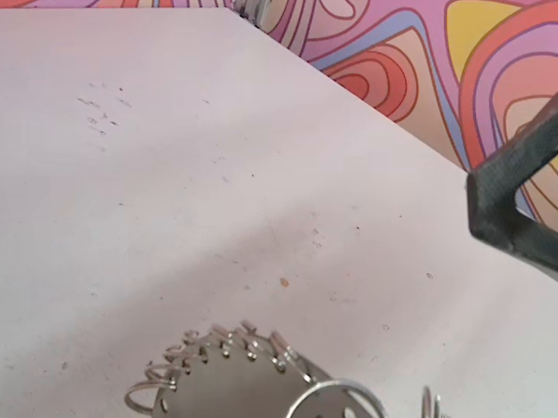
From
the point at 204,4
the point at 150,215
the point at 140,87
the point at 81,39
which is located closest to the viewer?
the point at 150,215

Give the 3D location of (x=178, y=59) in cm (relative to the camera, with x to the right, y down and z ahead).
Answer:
(-9.8, -15.0, 58.8)

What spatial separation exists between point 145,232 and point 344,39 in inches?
18.41

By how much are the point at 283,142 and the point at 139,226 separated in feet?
0.592

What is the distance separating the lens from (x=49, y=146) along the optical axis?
424 mm

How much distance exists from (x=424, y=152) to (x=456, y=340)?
0.278 metres

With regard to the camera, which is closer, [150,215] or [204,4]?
[150,215]

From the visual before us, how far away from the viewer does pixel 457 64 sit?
0.627m

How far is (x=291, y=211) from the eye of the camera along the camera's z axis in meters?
0.437

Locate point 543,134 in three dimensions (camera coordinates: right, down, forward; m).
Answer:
(0.075, -0.020, 0.132)

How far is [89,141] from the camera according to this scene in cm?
44.0

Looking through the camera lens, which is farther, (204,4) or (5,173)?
(204,4)

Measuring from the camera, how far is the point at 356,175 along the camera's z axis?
1.669 ft

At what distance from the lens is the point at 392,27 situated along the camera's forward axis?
676 millimetres

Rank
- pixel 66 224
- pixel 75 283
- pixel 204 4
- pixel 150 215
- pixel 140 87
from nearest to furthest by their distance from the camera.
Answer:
pixel 75 283 < pixel 66 224 < pixel 150 215 < pixel 140 87 < pixel 204 4

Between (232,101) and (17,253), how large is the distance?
26.3 centimetres

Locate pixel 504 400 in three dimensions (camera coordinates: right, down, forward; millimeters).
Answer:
(155, 125, 334)

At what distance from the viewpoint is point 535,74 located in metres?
0.562

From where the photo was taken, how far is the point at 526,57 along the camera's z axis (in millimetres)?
563

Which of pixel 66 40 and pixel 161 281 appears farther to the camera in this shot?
pixel 66 40

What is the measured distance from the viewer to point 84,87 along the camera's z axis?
1.629 feet

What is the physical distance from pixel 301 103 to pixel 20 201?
30.5 centimetres

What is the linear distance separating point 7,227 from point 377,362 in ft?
0.767
